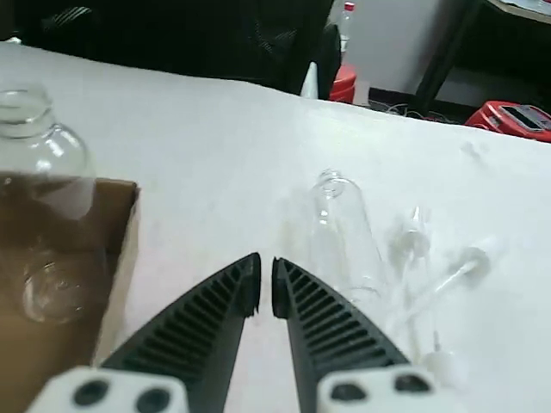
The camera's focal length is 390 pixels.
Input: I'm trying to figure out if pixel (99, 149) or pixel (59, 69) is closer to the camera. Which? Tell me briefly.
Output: Looking at pixel (99, 149) and pixel (59, 69), the camera sits closer to pixel (99, 149).
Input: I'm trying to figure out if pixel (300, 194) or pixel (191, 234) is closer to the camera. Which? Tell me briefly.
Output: Looking at pixel (300, 194) and pixel (191, 234), the camera sits closer to pixel (191, 234).
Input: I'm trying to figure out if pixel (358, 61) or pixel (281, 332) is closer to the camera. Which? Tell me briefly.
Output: Looking at pixel (358, 61) and pixel (281, 332), the camera sits closer to pixel (281, 332).
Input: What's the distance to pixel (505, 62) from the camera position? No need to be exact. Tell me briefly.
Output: Pixel (505, 62) appears at a camera distance of 1694 mm.
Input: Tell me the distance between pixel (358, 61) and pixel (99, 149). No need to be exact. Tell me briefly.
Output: The direct distance between pixel (358, 61) and pixel (99, 149) works out to 1782 mm.
